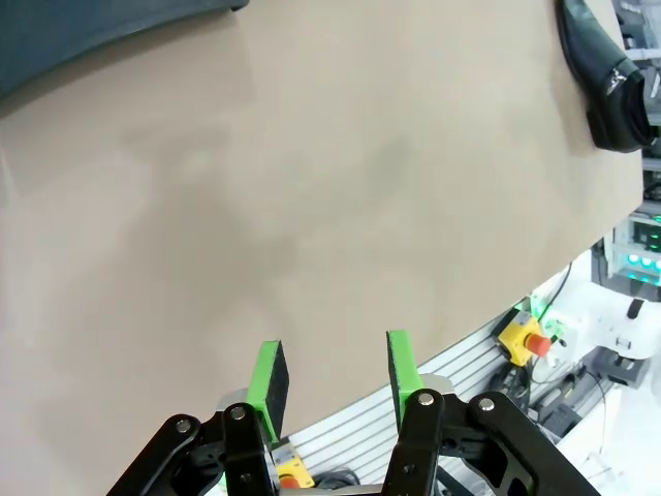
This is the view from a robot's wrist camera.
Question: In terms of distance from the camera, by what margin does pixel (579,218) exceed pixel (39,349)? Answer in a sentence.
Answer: That's about 24.1 cm.

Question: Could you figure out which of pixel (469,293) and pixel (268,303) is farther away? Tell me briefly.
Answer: Looks like pixel (469,293).

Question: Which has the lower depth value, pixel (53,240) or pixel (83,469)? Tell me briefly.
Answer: Closer: pixel (53,240)

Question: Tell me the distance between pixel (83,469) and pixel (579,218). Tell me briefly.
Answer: Best guess: 73.4 cm.

